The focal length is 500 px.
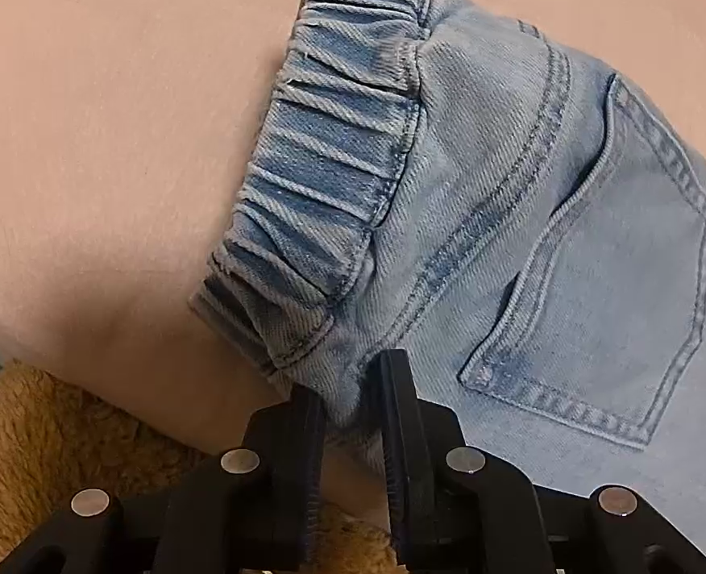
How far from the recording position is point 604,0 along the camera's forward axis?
23.5 centimetres

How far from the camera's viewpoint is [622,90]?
0.457 ft

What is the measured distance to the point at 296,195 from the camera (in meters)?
0.122

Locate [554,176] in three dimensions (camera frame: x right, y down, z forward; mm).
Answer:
(59, -32, 136)

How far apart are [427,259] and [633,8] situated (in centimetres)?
25.8

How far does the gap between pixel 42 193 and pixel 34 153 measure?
0.014 m

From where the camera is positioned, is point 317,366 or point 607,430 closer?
point 317,366

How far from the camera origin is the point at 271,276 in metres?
0.122

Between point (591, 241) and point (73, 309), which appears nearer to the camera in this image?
point (73, 309)

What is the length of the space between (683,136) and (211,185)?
0.799 ft

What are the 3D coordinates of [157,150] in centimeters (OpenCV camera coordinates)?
(-6.0, -4.1, 14.0)

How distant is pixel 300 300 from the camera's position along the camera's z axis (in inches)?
4.79

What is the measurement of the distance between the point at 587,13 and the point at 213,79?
0.682ft

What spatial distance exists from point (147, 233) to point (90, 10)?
9.2cm

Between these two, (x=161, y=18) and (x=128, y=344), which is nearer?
(x=128, y=344)

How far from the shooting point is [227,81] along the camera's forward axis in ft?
0.498

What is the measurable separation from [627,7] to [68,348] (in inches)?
13.27

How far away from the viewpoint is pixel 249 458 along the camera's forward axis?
0.080m

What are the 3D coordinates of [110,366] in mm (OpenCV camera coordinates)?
(-66, 23, 124)

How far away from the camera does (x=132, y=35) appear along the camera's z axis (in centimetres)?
14.6

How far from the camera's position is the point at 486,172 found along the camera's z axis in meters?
0.129
